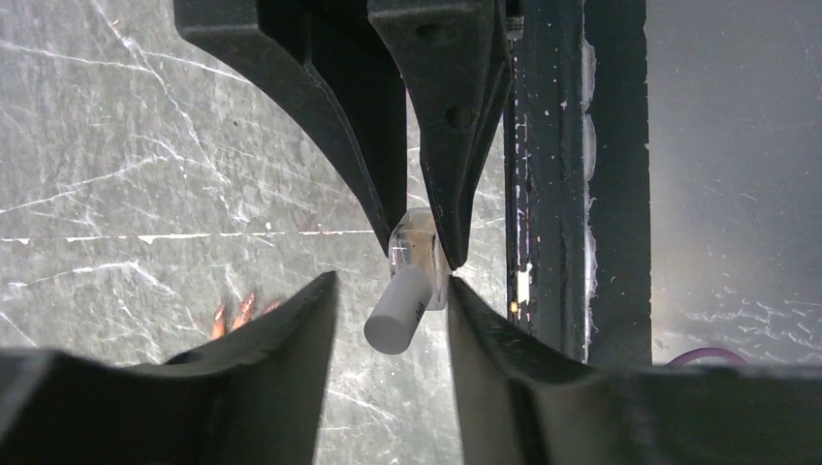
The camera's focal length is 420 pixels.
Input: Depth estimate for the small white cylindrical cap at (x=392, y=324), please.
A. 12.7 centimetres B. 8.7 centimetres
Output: A
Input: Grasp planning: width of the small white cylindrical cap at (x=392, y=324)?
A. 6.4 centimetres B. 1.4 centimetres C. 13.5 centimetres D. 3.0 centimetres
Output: B
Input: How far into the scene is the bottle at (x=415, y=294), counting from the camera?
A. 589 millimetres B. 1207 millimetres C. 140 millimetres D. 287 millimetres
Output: C
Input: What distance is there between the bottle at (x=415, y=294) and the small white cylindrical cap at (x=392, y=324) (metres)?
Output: 0.016 metres
